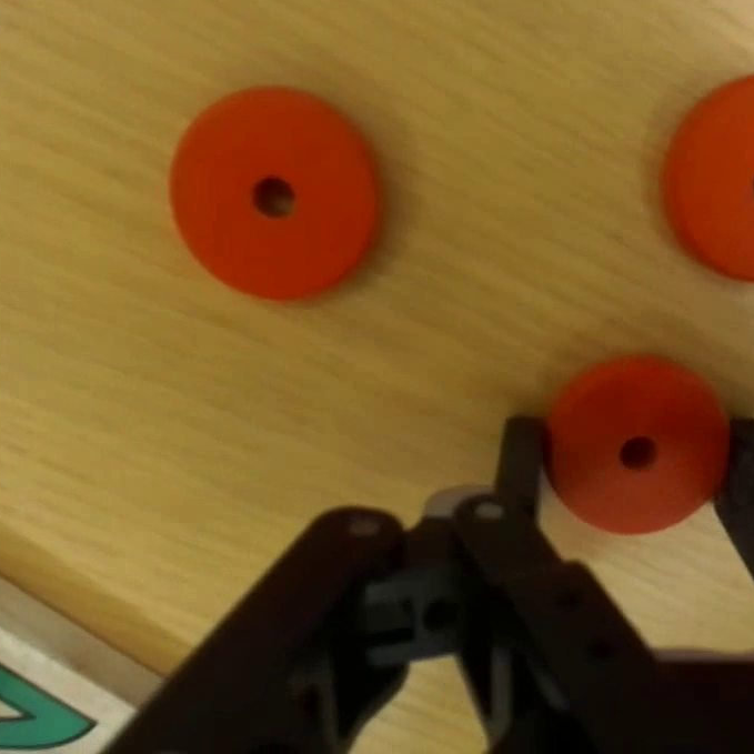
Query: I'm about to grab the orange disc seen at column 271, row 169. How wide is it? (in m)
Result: 0.036 meters
